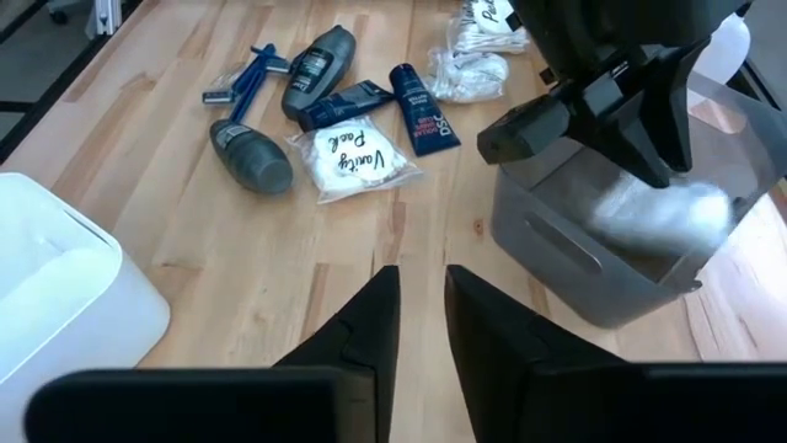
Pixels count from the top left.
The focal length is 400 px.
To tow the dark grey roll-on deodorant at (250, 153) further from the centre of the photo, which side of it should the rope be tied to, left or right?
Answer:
left
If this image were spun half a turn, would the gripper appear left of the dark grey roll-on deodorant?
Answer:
yes
